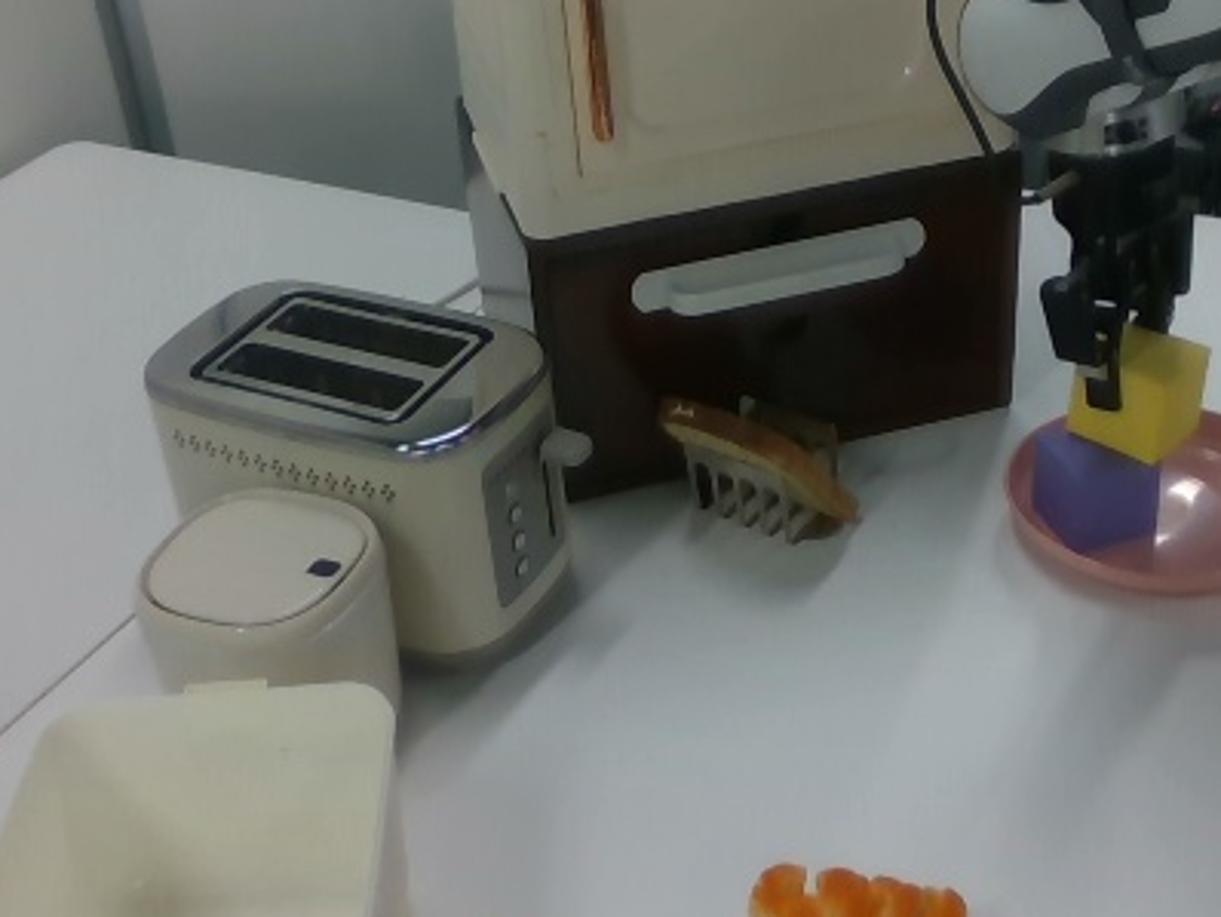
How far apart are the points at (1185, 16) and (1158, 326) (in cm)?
39.0
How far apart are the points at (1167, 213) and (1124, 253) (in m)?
0.038
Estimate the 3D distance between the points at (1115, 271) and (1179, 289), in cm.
8.4
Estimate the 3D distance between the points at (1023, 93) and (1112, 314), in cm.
23.5
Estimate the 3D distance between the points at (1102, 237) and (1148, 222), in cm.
2.8
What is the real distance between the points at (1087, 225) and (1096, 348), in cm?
7.7
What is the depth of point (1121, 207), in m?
1.121
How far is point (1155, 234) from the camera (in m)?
1.177
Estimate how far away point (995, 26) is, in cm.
97.1
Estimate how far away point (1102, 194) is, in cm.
112.1
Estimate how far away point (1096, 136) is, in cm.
109.9
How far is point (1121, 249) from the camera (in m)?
1.153
